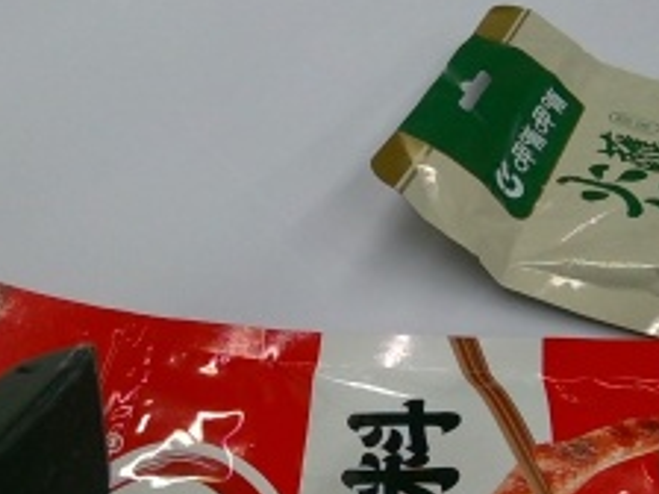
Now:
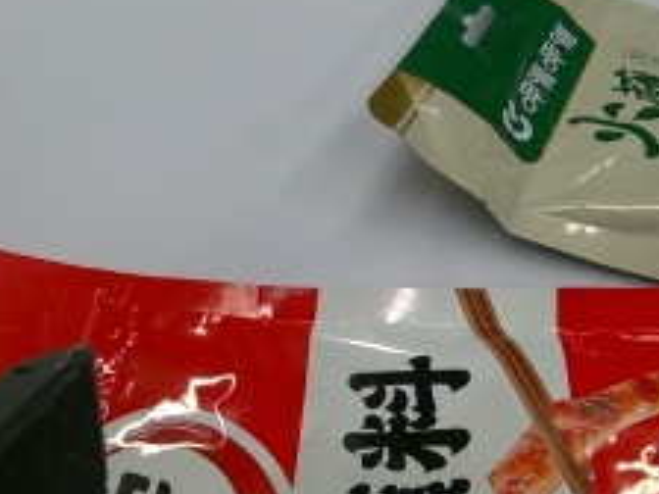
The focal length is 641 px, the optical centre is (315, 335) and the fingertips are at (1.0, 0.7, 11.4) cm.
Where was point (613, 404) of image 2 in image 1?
[592, 448]
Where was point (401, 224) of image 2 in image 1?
[400, 275]
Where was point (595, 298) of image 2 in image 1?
[579, 348]
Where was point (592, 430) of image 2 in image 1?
[572, 472]
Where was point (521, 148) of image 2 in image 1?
[511, 205]
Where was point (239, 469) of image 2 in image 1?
out of view
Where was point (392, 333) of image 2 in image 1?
[389, 377]
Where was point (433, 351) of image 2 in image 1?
[427, 394]
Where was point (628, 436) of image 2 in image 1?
[604, 479]
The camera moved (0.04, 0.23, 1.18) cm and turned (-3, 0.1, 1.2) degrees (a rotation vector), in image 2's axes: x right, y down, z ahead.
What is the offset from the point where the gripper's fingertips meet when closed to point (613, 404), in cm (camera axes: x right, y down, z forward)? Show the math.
In image 1: (592, 448)
Lens distortion: small
Without the rotation = (592, 448) rotated by (3, -0.1, -1.2) degrees = (591, 408)
Parallax in x = 591 - 613 = -22 px
Pixels from centre = 591 - 315 = 276 px
Depth = (focal length * move right - pixels from centre * move ahead) / parallax = (641 * 0.04 - 276 * 1.18) / (-22) = (25.64 - 325.68) / (-22) = -300.04 / (-22) = 13.6 cm
Right of the camera = (x - centre x) * depth / focal length = (613 - 315) * 13.6 / 641 = 6.3 cm
Down from the camera = (y - centre y) * depth / focal length = (404 - 335) * 13.6 / 641 = 1.5 cm
Offset = (right, down, depth) - fingertips = (6.3, 1.5, 13.6) - (1.0, 0.7, 11.4) = (5.3, 0.8, 2.2) cm
Between the fingers? no
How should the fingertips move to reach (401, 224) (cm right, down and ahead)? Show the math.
In image 1: (400, 275)
Lens distortion: small
Without the rotation = (400, 275) rotated by (3, -0.1, -1.2) degrees = (398, 239)
Parallax in y = 239 - 224 = 15 px
Pixels from centre = 239 - 335 = -96 px
Depth = (focal length * move down - pixels from centre * move ahead) / parallax = (641 * 0.23 - (-96) * 1.18) / 15 = (147.43 - (-113.28)) / 15 = 260.71 / 15 = 17.4 cm
Right of the camera = (x - centre x) * depth / focal length = (401 - 315) * 17.4 / 641 = 2.3 cm
Down from the camera = (y - centre y) * depth / focal length = (224 - 335) * 17.4 / 641 = -3.0 cm
Offset = (right, down, depth) - fingertips = (2.3, -3.0, 17.4) - (1.0, 0.7, 11.4) = (1.3, -3.7, 6.0) cm
Between the fingers? no
